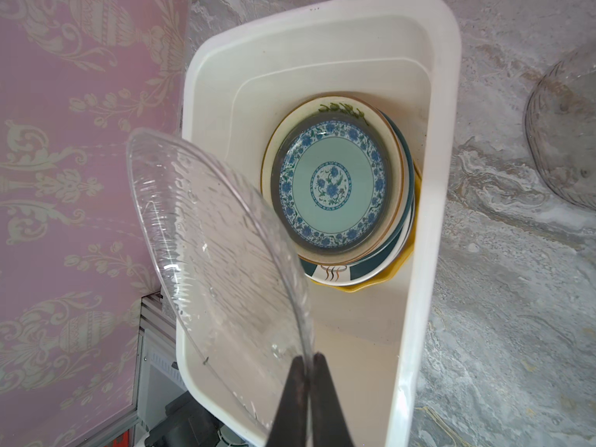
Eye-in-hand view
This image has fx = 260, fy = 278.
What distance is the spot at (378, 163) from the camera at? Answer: About 27.3 cm.
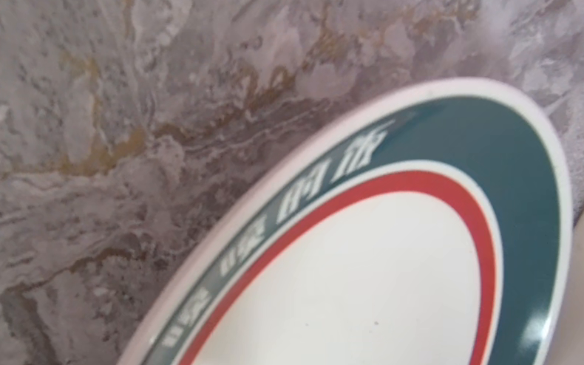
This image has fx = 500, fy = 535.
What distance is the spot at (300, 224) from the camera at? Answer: About 11.0 cm.
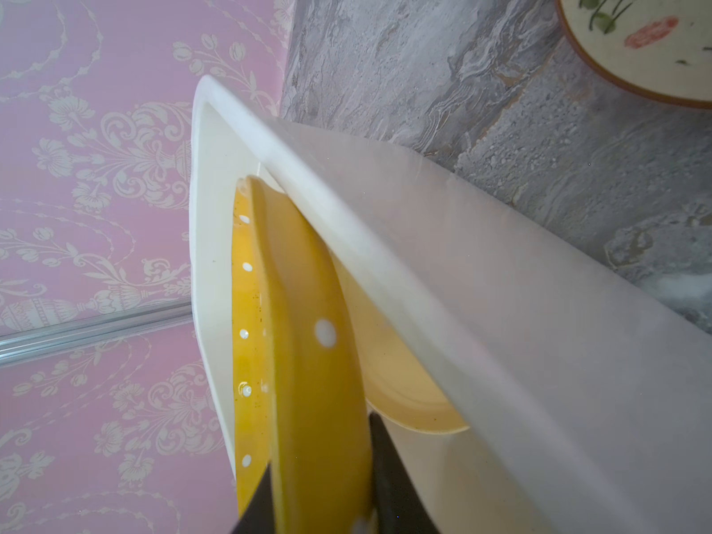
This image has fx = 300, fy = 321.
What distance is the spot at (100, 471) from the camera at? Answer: About 43.0 cm.
